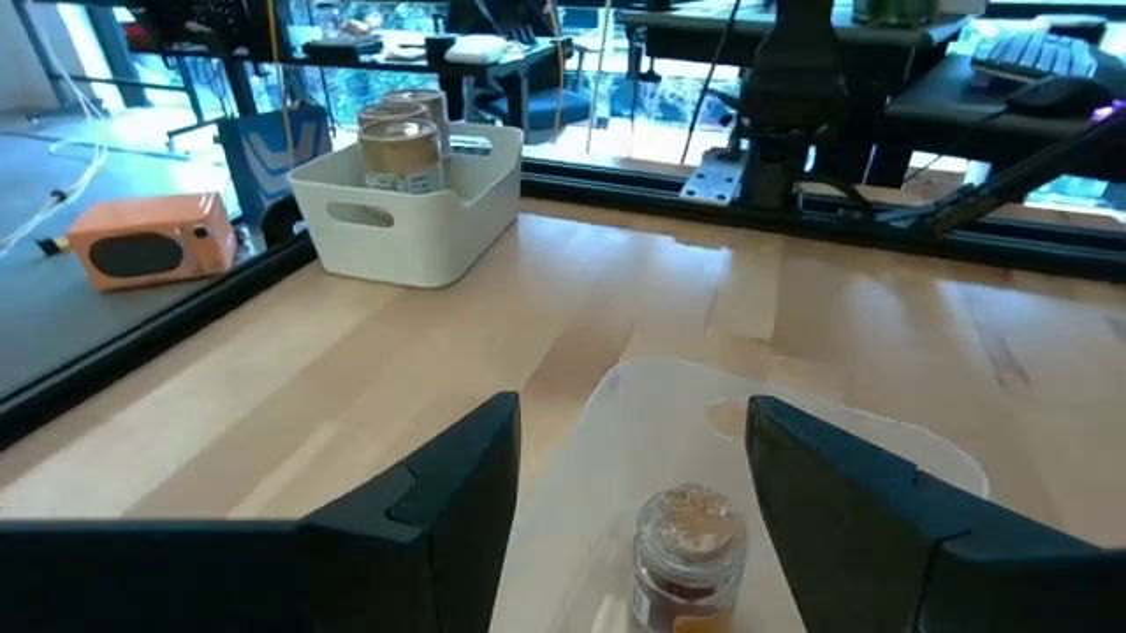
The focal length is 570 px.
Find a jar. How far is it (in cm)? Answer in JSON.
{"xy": [690, 542], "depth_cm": 19.1}
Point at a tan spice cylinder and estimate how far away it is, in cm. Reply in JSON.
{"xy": [400, 146], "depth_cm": 40.6}
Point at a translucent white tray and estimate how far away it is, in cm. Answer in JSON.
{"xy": [569, 533], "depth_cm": 26.6}
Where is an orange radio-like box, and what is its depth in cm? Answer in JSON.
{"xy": [146, 240], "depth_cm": 213.7}
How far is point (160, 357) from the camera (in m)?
0.376
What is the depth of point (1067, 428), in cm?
32.5
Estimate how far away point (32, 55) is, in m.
3.884
